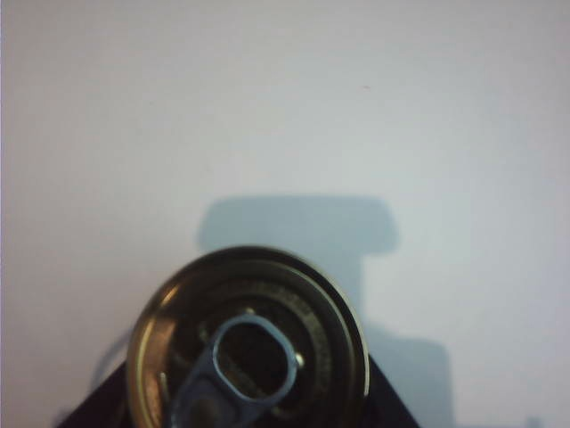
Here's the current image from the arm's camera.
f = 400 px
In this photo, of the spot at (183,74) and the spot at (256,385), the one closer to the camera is the spot at (256,385).
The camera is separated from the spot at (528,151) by 0.17 m.
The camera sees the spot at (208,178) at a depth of 0.18 m.
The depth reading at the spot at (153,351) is 0.09 m.
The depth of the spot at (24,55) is 0.22 m.
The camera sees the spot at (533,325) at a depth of 0.15 m.
